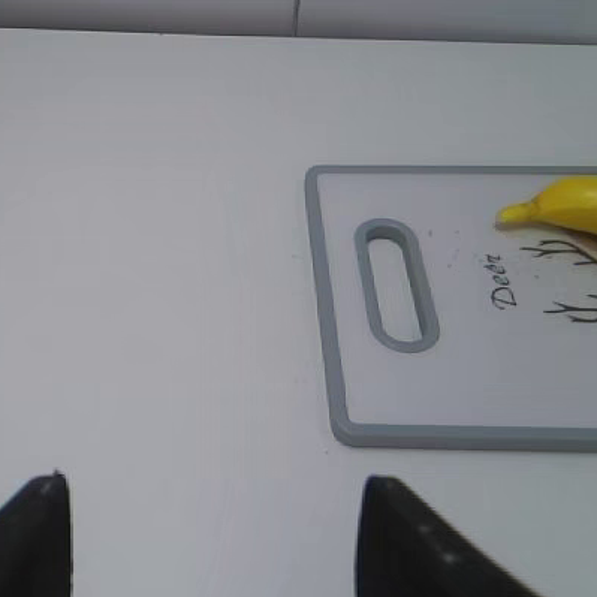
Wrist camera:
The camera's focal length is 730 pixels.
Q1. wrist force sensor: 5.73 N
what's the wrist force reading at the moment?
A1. 5.73 N

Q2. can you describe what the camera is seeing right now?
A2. a pale tabletop takes up most of the view, with a grey-edged cutting board on the right side. a yellow, banana-like item pokes in at the right edge, resting on the board. two dark gripper fingers show at the bottom.

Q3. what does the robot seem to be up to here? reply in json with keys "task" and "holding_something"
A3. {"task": "unclear, maybe reaching for or just having placed the yellow item on the board", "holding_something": false}

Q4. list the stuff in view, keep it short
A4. cutting board, yellow banana-like item, table, gripper fingers

Q5. I want to know how far the board near (x=346, y=427) is from the camera. A rough figure will do.
A5. From the lens, the board near (x=346, y=427) is about 0.38 m away.

